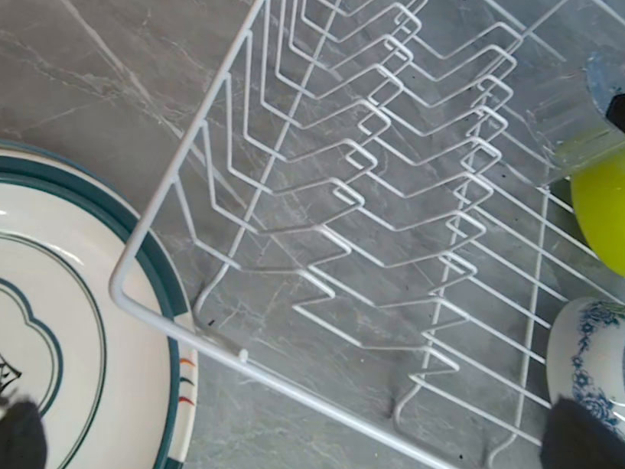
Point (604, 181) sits 17 in from the camera.
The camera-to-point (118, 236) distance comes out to 10 in.
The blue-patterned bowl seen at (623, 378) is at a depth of 14 in.
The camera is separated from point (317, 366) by 14 in.
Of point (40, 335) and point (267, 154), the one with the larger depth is point (267, 154).
